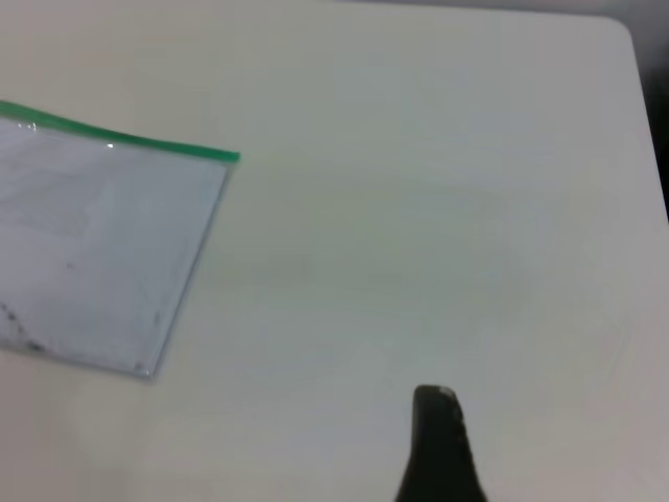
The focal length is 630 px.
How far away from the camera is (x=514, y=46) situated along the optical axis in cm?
70.5

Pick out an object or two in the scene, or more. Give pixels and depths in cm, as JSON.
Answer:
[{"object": "bag", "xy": [94, 241], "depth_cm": 58.1}]

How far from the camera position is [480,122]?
0.652m

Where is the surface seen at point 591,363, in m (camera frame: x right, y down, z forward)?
(0.216, 0.088, 0.529)

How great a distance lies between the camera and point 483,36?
713 mm

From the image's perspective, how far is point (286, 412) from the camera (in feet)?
1.665

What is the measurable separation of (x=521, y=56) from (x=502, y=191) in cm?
18.3

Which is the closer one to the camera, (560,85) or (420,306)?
(420,306)

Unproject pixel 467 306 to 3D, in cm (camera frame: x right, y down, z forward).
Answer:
(12.1, 4.4, 55.3)

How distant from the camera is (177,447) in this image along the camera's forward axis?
49.5cm

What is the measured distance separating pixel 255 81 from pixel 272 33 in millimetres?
72

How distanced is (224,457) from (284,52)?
43.3cm

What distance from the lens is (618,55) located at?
699 millimetres

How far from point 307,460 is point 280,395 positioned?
0.055 metres

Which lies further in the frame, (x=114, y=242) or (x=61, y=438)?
(x=114, y=242)

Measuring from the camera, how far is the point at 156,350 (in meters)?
0.531

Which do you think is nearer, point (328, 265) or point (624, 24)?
point (328, 265)

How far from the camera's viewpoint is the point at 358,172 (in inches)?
24.49
